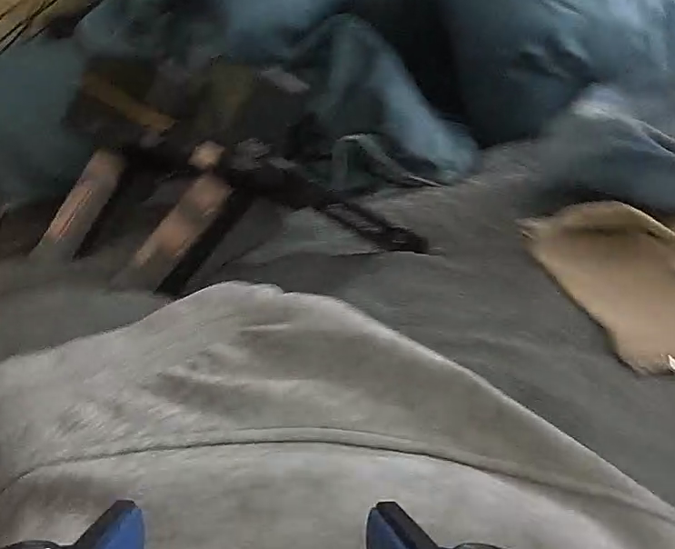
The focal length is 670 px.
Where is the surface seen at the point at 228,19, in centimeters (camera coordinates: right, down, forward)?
(-9.0, -22.8, 56.7)

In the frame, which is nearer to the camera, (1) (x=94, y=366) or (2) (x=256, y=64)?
(1) (x=94, y=366)

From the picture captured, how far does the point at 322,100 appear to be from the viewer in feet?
2.008

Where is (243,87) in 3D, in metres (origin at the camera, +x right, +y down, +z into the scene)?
(-0.060, -0.124, 0.435)

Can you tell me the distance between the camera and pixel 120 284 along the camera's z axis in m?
0.444

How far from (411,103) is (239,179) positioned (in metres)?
0.242

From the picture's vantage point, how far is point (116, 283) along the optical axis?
445 mm

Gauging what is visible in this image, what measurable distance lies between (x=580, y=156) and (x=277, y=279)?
0.254 metres

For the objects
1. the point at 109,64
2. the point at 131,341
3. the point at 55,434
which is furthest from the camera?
the point at 109,64

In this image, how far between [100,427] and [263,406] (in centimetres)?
6.8

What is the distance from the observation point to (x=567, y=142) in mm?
526

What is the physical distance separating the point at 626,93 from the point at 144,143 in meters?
0.431

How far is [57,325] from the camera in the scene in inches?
14.90

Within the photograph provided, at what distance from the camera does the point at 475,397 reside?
286 mm

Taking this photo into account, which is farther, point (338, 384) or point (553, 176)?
point (553, 176)

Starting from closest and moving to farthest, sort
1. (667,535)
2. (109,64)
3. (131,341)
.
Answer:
(667,535)
(131,341)
(109,64)

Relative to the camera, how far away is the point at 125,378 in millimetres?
284

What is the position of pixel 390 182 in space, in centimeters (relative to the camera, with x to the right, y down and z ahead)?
(4.7, -8.2, 59.8)

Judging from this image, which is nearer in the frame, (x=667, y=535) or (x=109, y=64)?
(x=667, y=535)

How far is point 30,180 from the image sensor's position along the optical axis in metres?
0.583

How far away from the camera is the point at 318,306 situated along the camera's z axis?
31.1 cm

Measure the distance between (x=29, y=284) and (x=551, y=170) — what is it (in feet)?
1.319

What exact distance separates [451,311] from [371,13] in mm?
377
